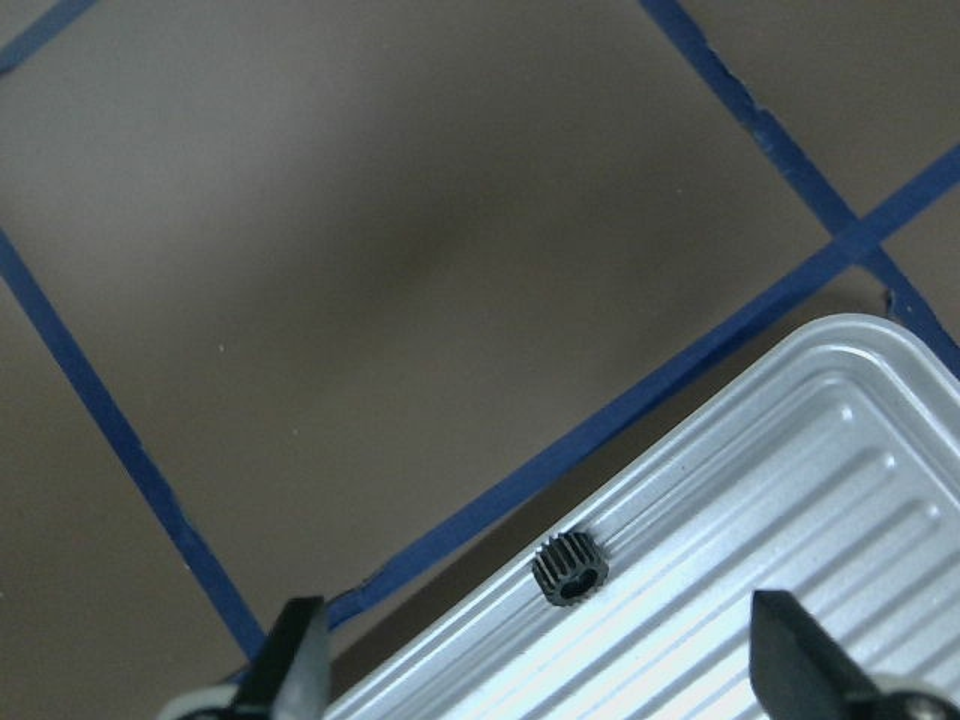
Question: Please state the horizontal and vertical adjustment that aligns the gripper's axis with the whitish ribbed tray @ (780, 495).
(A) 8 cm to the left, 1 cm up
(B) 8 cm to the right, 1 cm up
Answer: B

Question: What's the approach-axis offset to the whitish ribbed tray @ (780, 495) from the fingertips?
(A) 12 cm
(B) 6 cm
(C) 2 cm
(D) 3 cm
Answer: B

